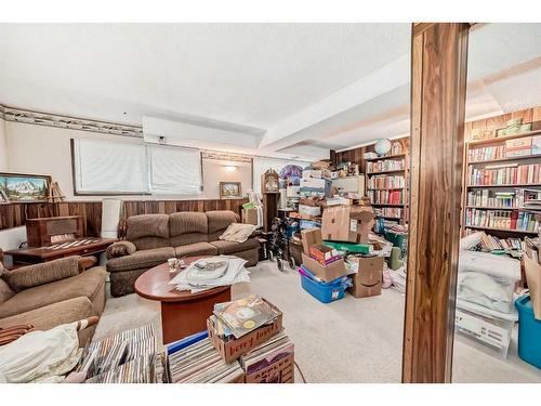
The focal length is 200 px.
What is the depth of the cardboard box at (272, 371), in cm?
96.8
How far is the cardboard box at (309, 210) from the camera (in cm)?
310.7
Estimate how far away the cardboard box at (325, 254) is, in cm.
228.3
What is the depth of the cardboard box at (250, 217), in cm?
382.2
